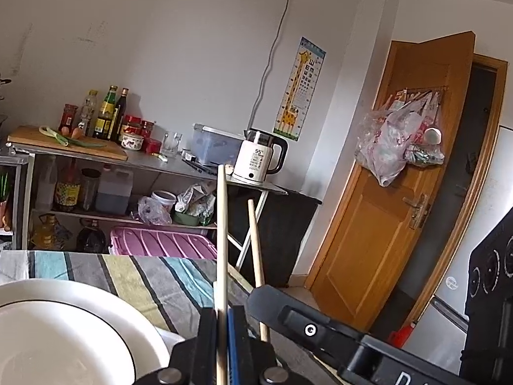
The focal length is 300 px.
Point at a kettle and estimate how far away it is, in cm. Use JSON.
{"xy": [256, 152], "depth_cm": 125.5}
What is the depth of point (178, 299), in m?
0.391
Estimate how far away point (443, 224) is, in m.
2.057
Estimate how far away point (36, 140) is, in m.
0.820
